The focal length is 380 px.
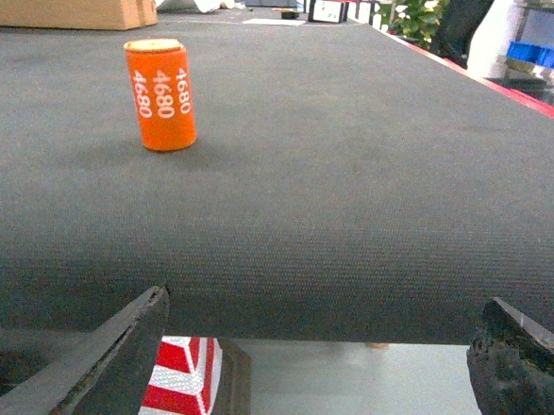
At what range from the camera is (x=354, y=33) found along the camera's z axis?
3.746 ft

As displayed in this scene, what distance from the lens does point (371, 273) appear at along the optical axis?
22.6 centimetres

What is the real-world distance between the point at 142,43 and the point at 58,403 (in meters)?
0.287

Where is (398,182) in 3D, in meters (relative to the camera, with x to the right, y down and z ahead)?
(0.090, -0.018, 0.282)

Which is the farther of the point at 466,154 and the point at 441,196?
the point at 466,154

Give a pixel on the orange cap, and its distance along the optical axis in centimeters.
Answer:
(160, 93), 29.4 centimeters

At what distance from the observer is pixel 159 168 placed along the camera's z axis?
0.962ft

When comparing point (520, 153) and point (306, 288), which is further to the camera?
point (520, 153)

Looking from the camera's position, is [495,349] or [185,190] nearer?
[495,349]

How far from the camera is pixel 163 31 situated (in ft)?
3.600

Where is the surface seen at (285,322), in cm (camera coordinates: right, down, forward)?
(0.5, 7.2, 23.5)

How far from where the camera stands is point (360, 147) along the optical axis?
34.0 centimetres

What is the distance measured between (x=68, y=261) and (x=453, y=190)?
26.0cm

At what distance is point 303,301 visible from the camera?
0.747ft

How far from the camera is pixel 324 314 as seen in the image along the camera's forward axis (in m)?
0.232

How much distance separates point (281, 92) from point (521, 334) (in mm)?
467

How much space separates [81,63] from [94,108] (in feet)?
0.988

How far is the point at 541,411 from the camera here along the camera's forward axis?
0.072 metres
